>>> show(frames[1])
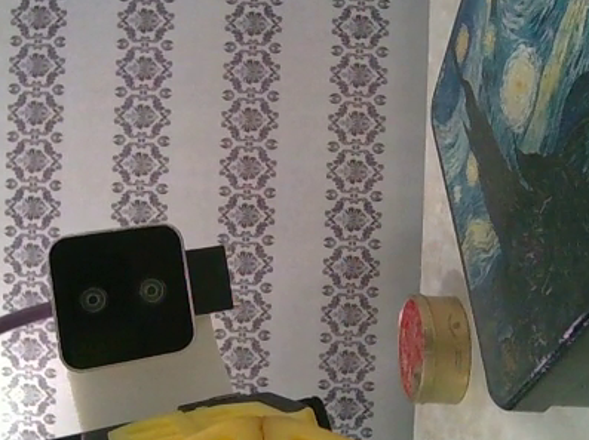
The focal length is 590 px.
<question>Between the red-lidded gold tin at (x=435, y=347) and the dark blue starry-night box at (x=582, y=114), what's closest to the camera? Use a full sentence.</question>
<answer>Depth-wise, of the red-lidded gold tin at (x=435, y=347) and the dark blue starry-night box at (x=582, y=114), the nearer is the dark blue starry-night box.</answer>
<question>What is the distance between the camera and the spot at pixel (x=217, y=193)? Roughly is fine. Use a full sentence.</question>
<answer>The camera sees the spot at pixel (x=217, y=193) at a depth of 725 millimeters.</answer>
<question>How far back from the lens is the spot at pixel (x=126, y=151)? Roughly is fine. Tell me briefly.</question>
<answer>The depth of the spot at pixel (x=126, y=151) is 718 millimeters.</answer>
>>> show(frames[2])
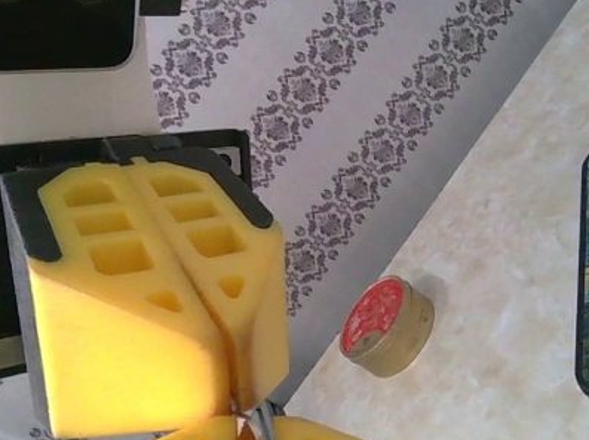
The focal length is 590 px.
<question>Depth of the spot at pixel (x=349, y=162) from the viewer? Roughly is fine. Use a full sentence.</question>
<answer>The estimated depth of the spot at pixel (x=349, y=162) from the camera is 774 millimeters.</answer>
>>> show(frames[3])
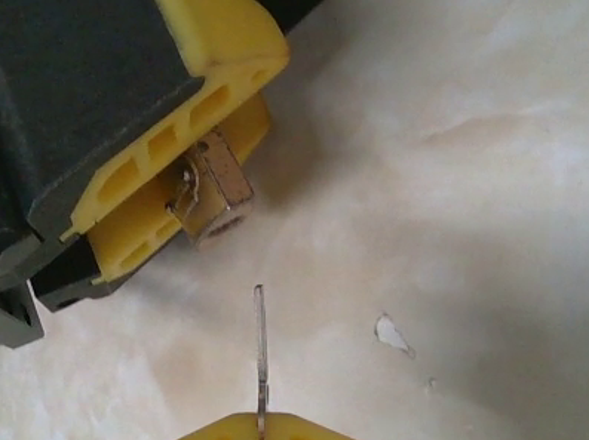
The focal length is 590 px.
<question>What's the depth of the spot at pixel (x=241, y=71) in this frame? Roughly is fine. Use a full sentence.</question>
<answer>The depth at the spot at pixel (x=241, y=71) is 116 millimeters.</answer>
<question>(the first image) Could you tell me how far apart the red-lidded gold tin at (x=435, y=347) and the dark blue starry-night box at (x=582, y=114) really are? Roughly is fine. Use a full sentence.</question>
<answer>The red-lidded gold tin at (x=435, y=347) and the dark blue starry-night box at (x=582, y=114) are 356 millimeters apart.</answer>
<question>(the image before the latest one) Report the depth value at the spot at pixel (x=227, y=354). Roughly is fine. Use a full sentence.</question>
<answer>The distance from the camera to the spot at pixel (x=227, y=354) is 94 millimeters.</answer>
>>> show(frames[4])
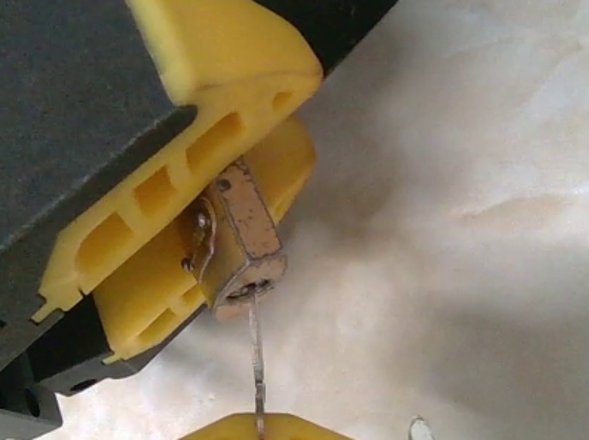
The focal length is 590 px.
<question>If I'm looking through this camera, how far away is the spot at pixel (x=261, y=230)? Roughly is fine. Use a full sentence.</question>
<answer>Along the camera's viewing axis, the spot at pixel (x=261, y=230) is 98 millimeters out.</answer>
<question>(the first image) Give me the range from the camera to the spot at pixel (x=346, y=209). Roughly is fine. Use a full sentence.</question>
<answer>Along the camera's viewing axis, the spot at pixel (x=346, y=209) is 734 millimeters out.</answer>
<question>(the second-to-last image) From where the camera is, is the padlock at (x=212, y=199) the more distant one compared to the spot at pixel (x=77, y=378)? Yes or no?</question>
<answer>no</answer>
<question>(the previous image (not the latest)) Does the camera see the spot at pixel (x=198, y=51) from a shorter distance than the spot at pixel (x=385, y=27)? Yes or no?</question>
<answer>yes</answer>
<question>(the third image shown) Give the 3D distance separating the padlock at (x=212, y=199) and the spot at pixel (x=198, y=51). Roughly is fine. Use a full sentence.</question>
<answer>The distance from the padlock at (x=212, y=199) to the spot at pixel (x=198, y=51) is 32 millimeters.</answer>
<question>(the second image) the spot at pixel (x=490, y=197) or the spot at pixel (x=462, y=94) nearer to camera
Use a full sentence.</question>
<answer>Comparing the spot at pixel (x=490, y=197) and the spot at pixel (x=462, y=94), the smaller distance from the camera belongs to the spot at pixel (x=490, y=197).</answer>
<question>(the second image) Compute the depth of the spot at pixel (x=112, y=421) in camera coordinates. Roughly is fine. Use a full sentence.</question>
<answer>The depth at the spot at pixel (x=112, y=421) is 100 millimeters.</answer>
